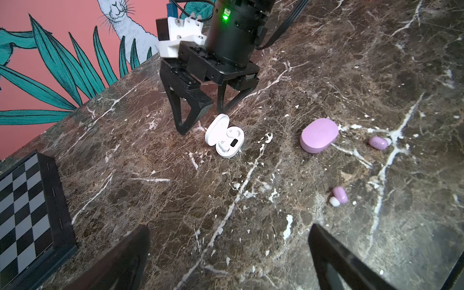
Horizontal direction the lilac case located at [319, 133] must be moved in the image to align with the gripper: left.
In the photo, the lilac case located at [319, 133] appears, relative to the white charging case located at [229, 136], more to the right.
